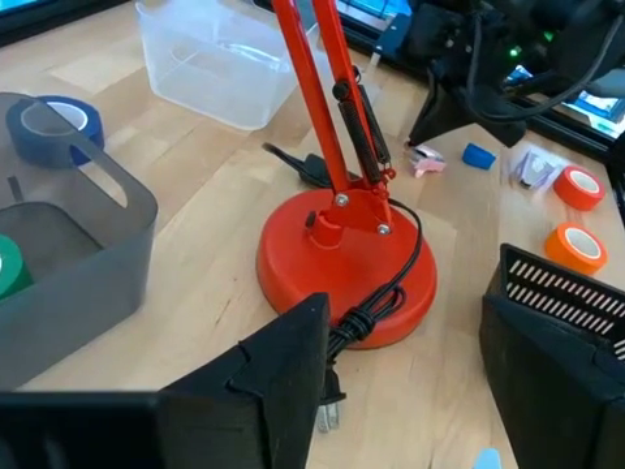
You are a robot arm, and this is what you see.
1. If I nudge the blue tape roll at column 39, row 132 horizontally to decrease its separation from the gripper, does it move left or right?
right
2. If a spotlight crossed the photo starting at the left edge, would it light the blue tape roll at column 39, row 132 after or before lighting the centre?
before
